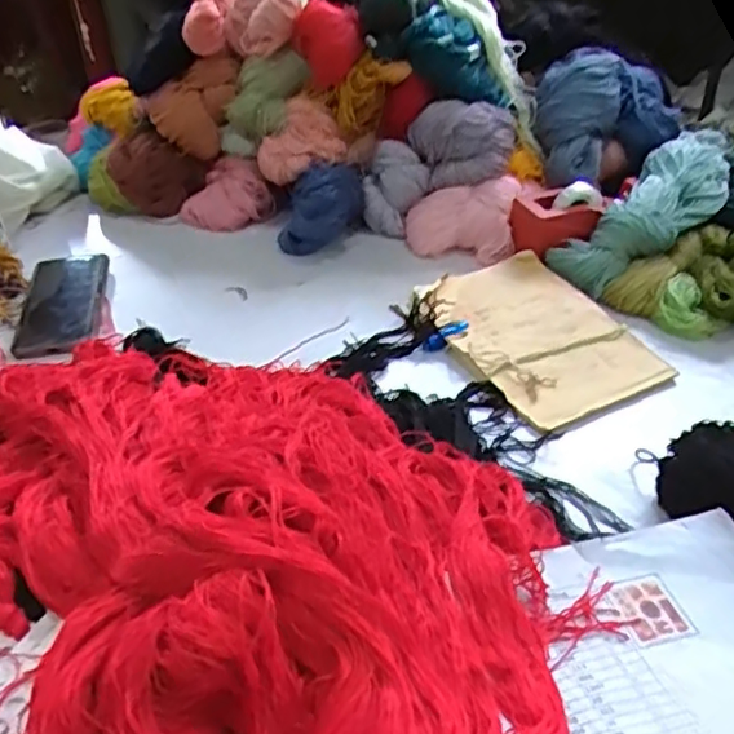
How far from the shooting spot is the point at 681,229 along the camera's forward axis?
72.8cm

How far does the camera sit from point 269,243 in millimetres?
822

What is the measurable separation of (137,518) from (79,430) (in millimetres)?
99

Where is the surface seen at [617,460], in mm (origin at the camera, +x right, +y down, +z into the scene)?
(188, 71, 559)

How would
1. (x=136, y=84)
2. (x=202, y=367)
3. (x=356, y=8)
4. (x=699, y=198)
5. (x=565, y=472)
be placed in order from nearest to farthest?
(x=565, y=472)
(x=202, y=367)
(x=699, y=198)
(x=356, y=8)
(x=136, y=84)

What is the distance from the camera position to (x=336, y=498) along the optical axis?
1.479 ft

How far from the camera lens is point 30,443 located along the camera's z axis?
20.94 inches

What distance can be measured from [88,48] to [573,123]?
2193 millimetres

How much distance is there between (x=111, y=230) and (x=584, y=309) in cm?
54.0

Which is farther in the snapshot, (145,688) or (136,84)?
(136,84)

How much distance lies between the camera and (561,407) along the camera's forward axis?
600 mm

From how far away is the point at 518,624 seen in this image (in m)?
0.41

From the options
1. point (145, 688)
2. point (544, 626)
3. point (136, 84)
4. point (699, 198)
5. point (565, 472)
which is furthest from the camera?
point (136, 84)

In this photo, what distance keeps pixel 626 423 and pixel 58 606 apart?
1.407ft

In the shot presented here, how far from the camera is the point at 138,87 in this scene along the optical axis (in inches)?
35.89

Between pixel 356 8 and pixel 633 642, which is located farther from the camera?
pixel 356 8

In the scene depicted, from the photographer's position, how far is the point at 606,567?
451mm

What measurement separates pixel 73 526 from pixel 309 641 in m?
0.19

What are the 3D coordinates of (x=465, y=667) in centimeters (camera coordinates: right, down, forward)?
(5.0, 15.3, 37.7)

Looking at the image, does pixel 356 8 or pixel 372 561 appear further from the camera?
pixel 356 8

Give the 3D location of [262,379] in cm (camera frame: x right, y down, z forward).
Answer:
(-8.6, 1.0, 61.5)

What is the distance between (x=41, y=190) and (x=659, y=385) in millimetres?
716

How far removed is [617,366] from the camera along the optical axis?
63.3cm
